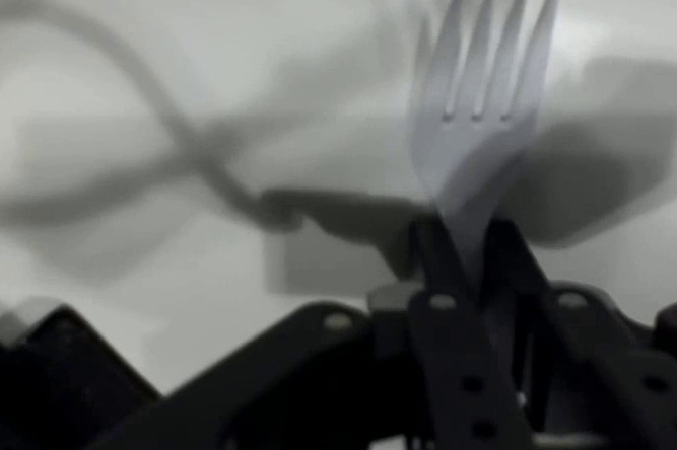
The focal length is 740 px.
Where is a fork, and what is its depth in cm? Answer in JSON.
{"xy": [475, 103], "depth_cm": 16.1}
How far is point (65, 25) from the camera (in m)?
0.161
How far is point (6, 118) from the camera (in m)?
0.170
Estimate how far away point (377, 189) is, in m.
0.173
